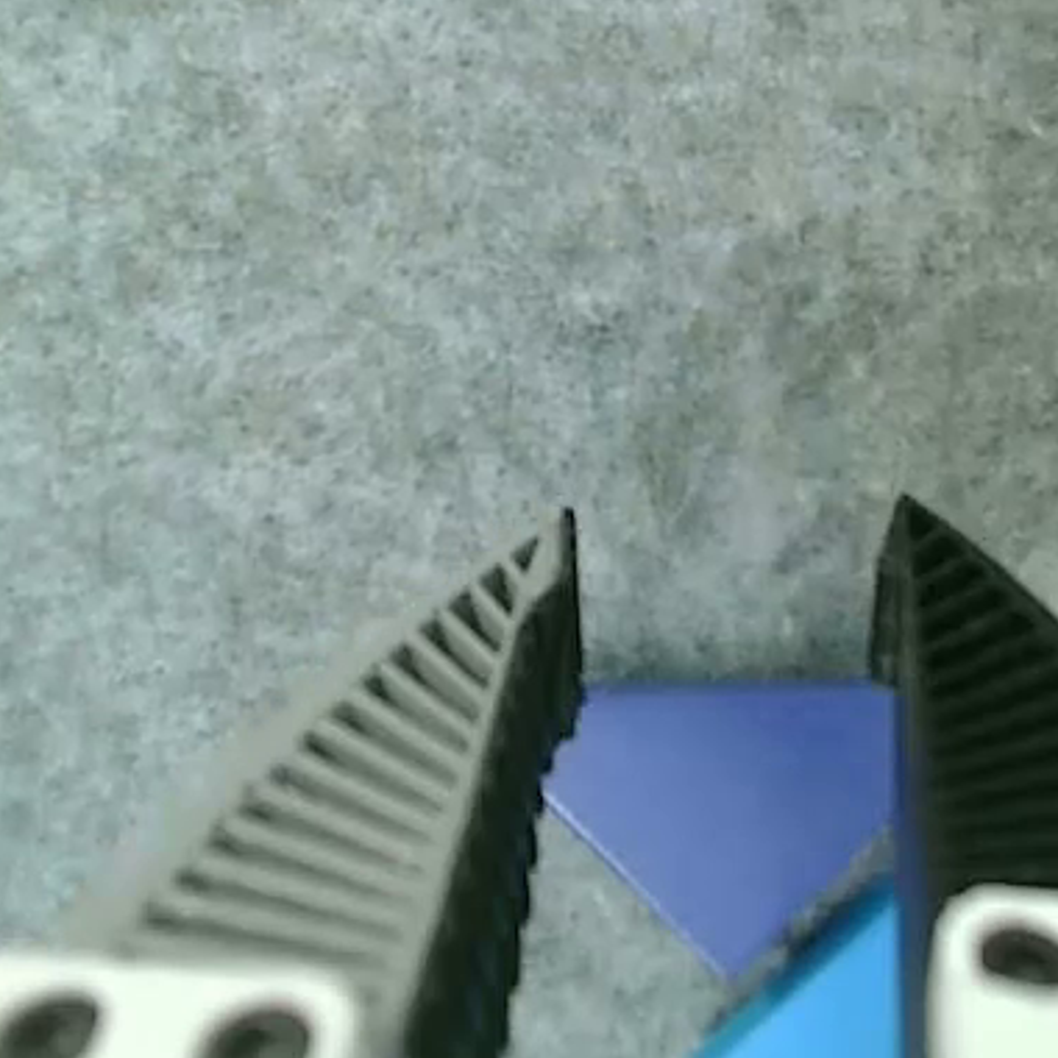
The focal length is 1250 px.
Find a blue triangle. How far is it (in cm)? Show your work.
Position in the image: (730, 797)
Edge pixels: (624, 879), (817, 682)
Apparent size = √((817 − 624)² + (879 − 682)²) = 276 px
Real size ≈ 3.1 cm
Depth = focal length × real size ÷ apparent size = 1250 × 3.1 ÷ 276 = 14.0 cm
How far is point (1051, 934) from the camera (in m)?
0.075
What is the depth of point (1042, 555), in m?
0.155
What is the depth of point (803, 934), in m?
0.157
